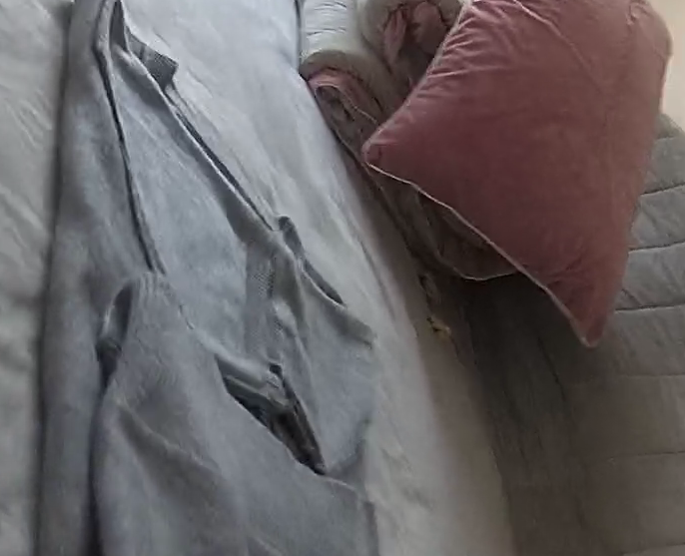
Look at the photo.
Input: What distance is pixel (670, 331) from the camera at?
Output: About 114.2 cm.
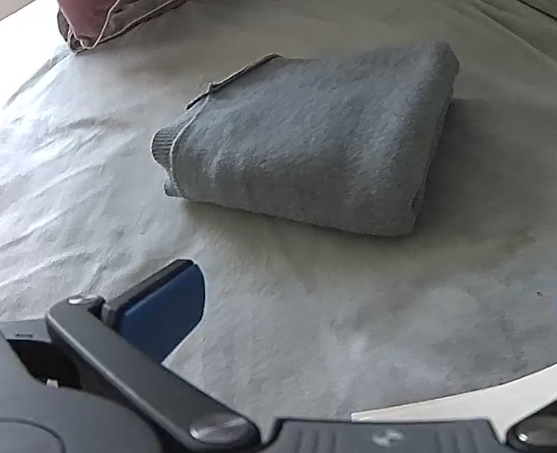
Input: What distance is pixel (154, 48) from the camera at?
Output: About 68.6 cm.
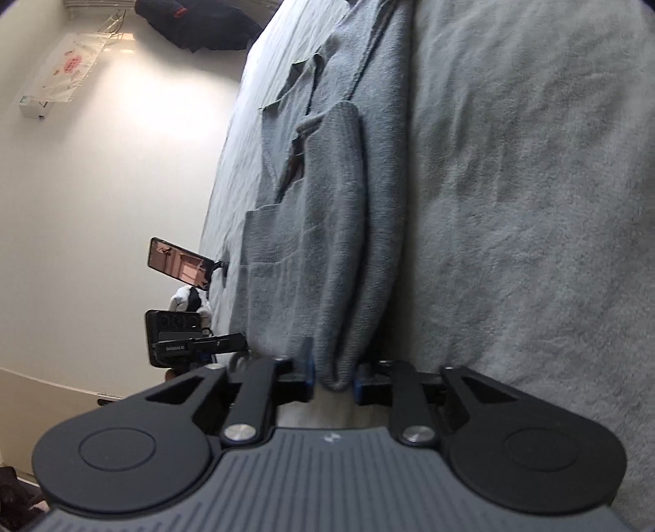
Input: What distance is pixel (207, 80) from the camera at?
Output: About 186.7 cm.
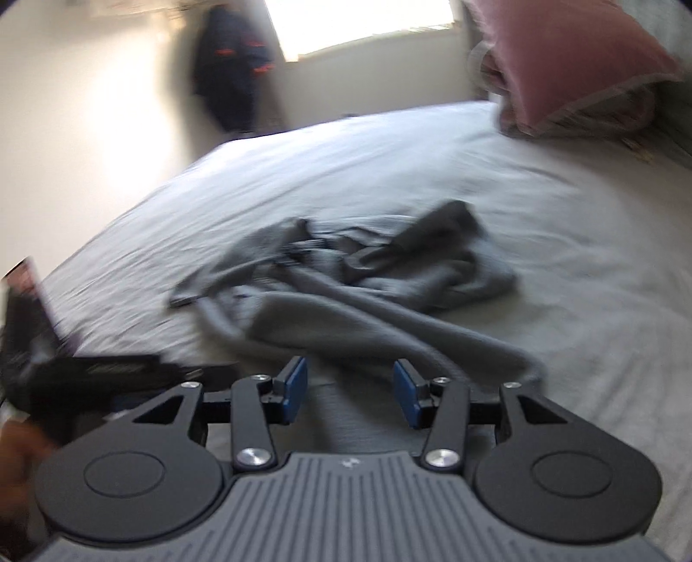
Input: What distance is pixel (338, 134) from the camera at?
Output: About 105.2 cm.
